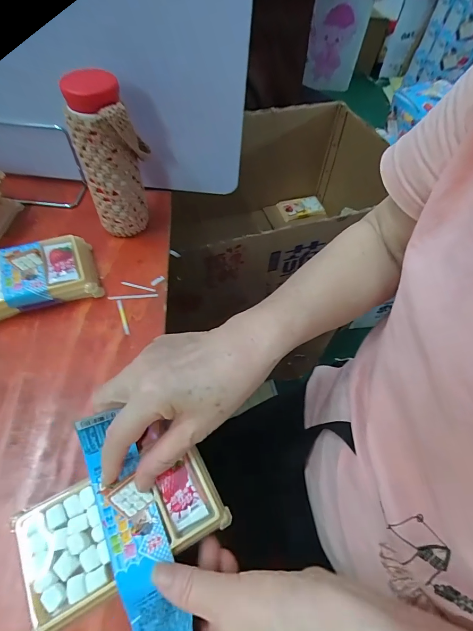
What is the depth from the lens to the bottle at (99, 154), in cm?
34.7
